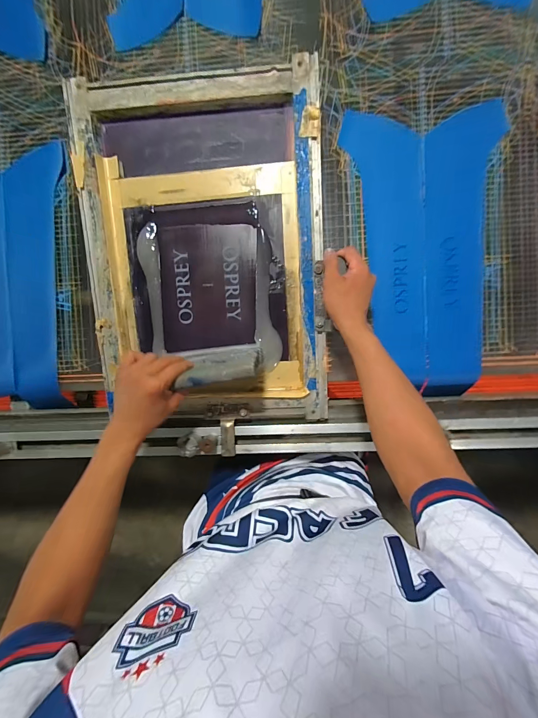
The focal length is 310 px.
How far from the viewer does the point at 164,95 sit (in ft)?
1.49

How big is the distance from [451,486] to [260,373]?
32.2 centimetres

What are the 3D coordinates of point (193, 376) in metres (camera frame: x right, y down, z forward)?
(-0.101, 0.023, 0.408)

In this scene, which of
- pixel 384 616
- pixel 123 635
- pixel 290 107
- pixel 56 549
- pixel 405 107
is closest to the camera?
pixel 384 616

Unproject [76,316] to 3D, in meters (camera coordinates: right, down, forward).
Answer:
(-0.355, -0.078, 0.565)

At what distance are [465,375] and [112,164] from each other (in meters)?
0.68

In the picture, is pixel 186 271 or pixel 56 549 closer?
pixel 56 549

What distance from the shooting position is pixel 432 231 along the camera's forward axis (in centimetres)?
52.2

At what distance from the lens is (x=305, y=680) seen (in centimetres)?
16.7

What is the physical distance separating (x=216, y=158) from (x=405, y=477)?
0.53 metres

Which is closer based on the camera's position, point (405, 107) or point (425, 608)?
point (425, 608)

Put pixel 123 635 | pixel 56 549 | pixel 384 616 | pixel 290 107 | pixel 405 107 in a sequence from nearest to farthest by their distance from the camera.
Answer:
pixel 384 616
pixel 123 635
pixel 56 549
pixel 290 107
pixel 405 107

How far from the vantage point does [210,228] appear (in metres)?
0.51

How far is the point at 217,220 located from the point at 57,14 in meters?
0.46

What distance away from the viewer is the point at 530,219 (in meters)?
0.51

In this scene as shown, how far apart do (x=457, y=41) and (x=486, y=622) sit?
774 mm

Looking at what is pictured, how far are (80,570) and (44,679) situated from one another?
0.12 meters

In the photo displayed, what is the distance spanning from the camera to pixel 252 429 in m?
0.54

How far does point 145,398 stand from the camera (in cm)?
37.9

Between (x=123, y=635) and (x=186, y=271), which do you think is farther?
(x=186, y=271)

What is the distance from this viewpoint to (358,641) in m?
0.18

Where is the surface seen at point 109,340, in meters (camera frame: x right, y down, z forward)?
(-0.271, -0.032, 0.518)

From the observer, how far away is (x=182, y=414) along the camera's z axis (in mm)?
524
